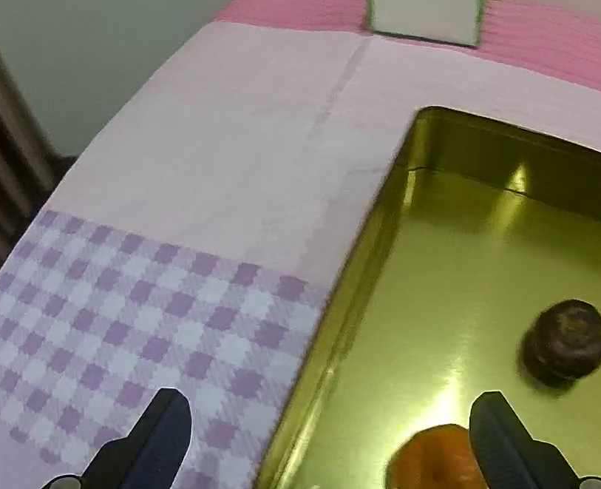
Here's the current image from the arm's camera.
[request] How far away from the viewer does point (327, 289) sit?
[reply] 22.4 centimeters
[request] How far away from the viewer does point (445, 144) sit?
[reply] 24.2 centimeters
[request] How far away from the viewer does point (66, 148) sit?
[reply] 97.5 centimeters
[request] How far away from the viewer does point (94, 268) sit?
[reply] 24.8 centimeters
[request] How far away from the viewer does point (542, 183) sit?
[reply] 23.2 centimeters
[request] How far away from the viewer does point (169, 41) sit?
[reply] 62.5 centimeters
